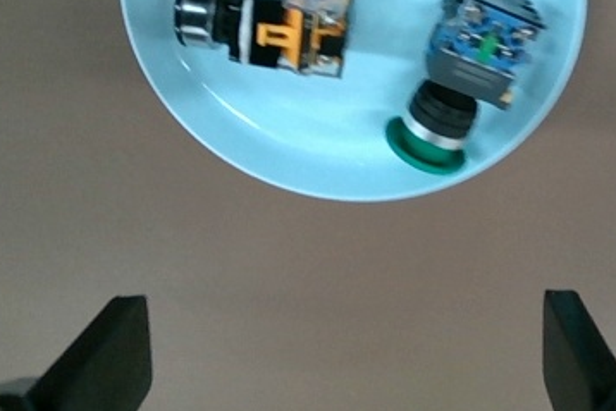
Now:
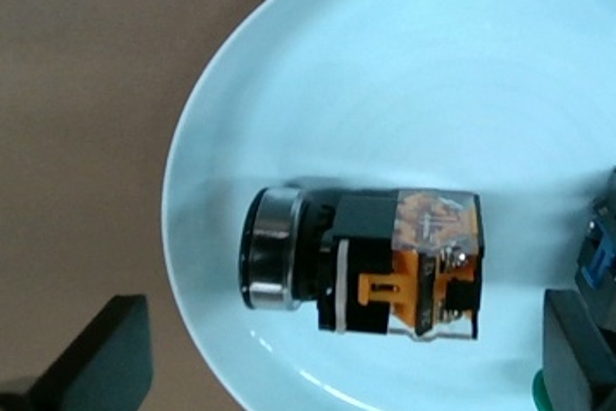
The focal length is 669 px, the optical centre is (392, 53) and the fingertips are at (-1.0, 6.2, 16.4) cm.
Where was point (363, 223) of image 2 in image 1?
out of view
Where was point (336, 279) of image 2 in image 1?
[240, 24]
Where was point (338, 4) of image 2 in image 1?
out of view
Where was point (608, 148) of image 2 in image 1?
out of view
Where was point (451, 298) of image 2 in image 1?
[324, 47]
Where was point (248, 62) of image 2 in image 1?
out of view
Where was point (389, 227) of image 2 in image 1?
out of view
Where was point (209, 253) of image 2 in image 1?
[155, 7]
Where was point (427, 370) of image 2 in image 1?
[312, 110]
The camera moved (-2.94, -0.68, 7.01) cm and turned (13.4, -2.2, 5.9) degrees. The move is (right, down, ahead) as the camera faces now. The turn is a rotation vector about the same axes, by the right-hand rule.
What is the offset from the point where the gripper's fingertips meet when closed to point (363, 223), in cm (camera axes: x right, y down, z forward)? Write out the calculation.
Match in image 1: out of view, so can't triangulate
Depth ≈ 18.4 cm
Right of the camera = (x - centre x) × depth / focal length = (363 - 392) × 18.4 / 669 = -0.8 cm
Down from the camera = (y - centre y) × depth / focal length = (223 - 53) × 18.4 / 669 = 4.7 cm
Offset = (right, down, depth) - fingertips = (-0.8, 4.7, 18.4) - (-1.0, 6.2, 16.4) = (0.2, -1.5, 2.0) cm
Is that point where the fingertips would close? no
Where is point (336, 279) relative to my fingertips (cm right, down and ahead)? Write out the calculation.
Match in image 1: (240, 24)
Lens distortion: small
With the camera's turn undone = (240, 24) rotated by (-13.4, 2.2, -5.9) degrees = (270, 196)
Shift in y = 196 - 279 = -83 px
Pixels from centre = 196 - 53 = 143 px
Depth = (focal length × move down - pixels from centre × move ahead) / shift = (669 × (-0.68) - 143 × 7.01) / (-83) = (-454.92 - 1002.43) / (-83) = -1457.35 / (-83) = 17.6 cm
Right of the camera = (x - centre x) × depth / focal length = (336 - 392) × 17.6 / 669 = -1.5 cm
Down from the camera = (y - centre y) × depth / focal length = (279 - 53) × 17.6 / 669 = 5.9 cm
Offset = (right, down, depth) - fingertips = (-1.5, 5.9, 17.6) - (-1.0, 6.2, 16.4) = (-0.5, -0.3, 1.2) cm
Is that point where the fingertips would close? maybe
